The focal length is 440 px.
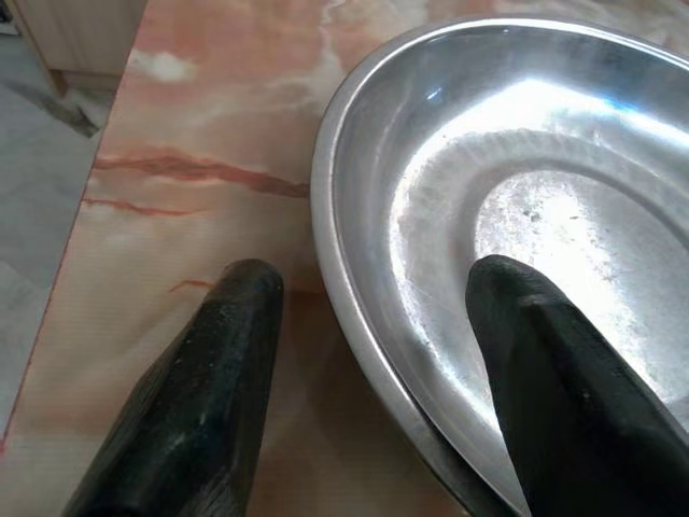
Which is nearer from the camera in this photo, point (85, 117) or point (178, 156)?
point (178, 156)

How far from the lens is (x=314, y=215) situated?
106 millimetres

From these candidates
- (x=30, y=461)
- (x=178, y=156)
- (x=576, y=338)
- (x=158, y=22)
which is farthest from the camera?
(x=158, y=22)

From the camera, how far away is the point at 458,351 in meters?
0.122

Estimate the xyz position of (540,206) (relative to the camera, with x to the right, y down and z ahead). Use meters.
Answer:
(0.071, -0.019, 0.160)

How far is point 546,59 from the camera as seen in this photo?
0.554 ft

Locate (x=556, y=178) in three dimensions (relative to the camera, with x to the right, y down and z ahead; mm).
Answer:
(80, -31, 168)

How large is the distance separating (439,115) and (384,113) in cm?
2.7

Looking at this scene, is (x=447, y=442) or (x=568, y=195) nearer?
(x=447, y=442)

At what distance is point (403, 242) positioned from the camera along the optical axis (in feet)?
0.451

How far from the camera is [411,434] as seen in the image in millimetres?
77

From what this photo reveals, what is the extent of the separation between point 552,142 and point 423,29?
7.2 cm

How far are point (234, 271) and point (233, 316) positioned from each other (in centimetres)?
2.5

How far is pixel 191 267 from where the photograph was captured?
0.404 ft

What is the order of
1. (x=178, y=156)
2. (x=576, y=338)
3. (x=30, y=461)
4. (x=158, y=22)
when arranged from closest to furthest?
(x=576, y=338) < (x=30, y=461) < (x=178, y=156) < (x=158, y=22)

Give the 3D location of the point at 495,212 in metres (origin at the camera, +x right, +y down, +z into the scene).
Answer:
(0.052, -0.016, 0.154)

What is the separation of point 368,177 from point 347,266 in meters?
0.051

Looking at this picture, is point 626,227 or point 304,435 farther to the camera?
point 626,227

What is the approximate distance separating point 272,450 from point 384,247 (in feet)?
0.212

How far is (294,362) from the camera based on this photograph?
0.112 metres

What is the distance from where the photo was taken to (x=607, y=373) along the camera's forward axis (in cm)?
6.1

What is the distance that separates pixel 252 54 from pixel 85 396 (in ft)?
0.461

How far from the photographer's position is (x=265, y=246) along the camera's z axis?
13.0 cm
